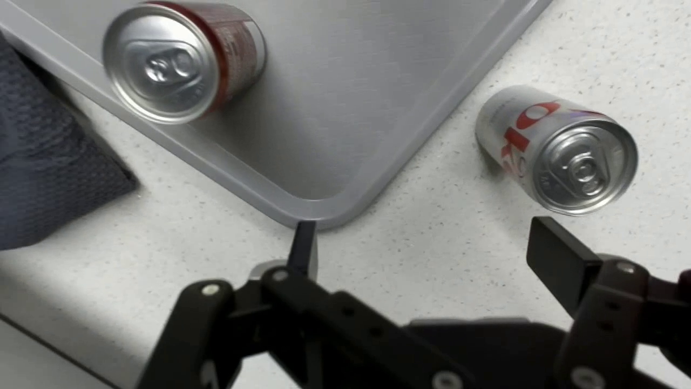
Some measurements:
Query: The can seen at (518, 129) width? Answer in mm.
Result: 56
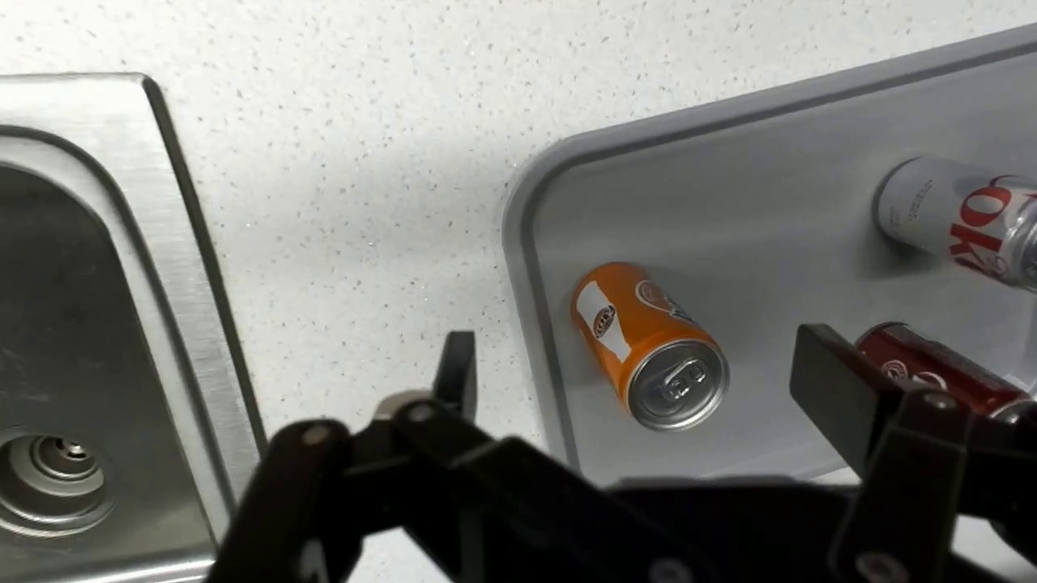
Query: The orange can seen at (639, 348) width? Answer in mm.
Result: 52
